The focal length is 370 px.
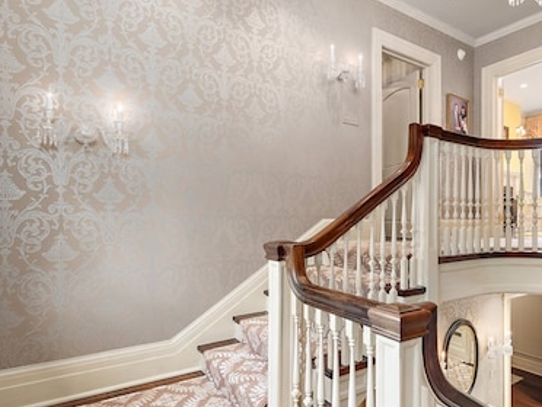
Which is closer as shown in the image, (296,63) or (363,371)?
(363,371)

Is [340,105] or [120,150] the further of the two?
[340,105]

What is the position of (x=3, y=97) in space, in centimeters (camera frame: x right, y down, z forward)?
(-148, -60, 242)

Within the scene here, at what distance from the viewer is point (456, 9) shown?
4.05 meters

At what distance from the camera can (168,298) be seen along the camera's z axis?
2728 mm

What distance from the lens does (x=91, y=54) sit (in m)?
2.61

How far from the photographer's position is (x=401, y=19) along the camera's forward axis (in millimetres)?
4018

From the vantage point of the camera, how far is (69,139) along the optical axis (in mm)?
2545

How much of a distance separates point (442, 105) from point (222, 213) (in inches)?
124

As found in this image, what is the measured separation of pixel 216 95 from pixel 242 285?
1.48m

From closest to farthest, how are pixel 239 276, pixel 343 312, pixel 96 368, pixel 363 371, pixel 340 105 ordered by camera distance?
1. pixel 343 312
2. pixel 363 371
3. pixel 96 368
4. pixel 239 276
5. pixel 340 105

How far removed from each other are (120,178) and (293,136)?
142cm

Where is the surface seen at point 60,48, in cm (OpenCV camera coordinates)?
(-125, -94, 254)

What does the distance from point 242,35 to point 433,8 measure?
8.07 feet

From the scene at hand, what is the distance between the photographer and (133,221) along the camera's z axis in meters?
2.66

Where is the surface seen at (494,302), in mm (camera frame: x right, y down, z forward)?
(2764, 1219, 4109)

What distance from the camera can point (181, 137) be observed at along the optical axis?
282 cm

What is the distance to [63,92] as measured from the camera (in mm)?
2538

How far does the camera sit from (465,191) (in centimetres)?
250

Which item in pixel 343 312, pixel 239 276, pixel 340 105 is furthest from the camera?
pixel 340 105

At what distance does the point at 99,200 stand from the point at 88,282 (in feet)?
1.71

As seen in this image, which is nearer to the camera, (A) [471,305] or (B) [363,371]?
(B) [363,371]

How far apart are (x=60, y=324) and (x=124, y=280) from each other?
1.35 feet
